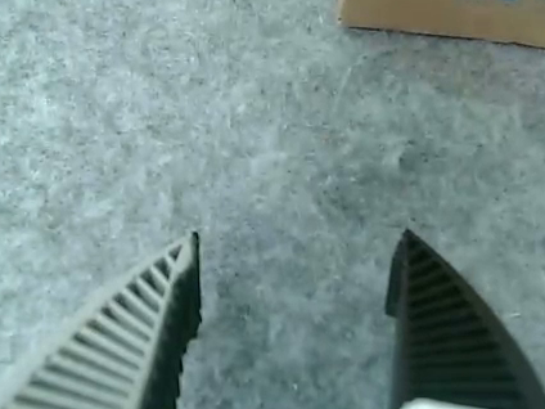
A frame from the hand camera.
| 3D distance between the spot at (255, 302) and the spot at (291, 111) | 64 mm |
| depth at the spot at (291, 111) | 191 mm |
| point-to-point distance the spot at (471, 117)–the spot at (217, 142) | 85 mm |
